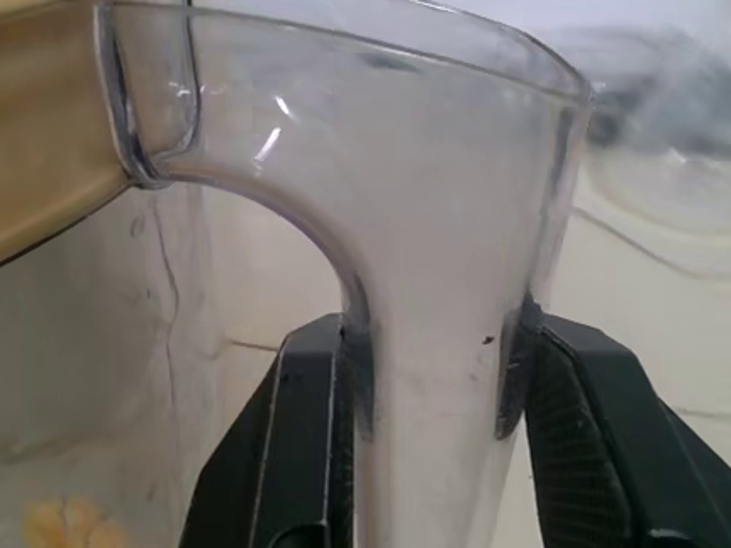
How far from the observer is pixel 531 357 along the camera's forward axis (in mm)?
87

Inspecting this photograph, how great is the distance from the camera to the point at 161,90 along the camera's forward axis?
0.077 meters

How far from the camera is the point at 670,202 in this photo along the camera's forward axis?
44.4 centimetres

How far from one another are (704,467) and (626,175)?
16.71 inches

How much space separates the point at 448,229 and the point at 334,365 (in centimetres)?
2.4

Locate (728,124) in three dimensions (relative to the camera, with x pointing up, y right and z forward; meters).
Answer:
(0.106, 0.258, 0.488)

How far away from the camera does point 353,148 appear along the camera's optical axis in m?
0.081

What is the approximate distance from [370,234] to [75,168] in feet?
0.118

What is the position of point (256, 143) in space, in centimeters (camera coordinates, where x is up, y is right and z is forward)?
(1.6, -1.3, 8.0)

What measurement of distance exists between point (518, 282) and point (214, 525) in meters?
0.050

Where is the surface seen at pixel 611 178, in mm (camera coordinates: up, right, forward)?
(63, 162, 450)

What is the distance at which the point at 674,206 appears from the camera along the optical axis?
441mm

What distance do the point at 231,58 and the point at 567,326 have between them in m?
0.052

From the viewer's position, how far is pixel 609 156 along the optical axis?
18.25 inches

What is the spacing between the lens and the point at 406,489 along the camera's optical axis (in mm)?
94

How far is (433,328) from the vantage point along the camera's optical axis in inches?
3.29

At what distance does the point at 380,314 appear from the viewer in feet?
0.274

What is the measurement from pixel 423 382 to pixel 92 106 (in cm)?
5.2
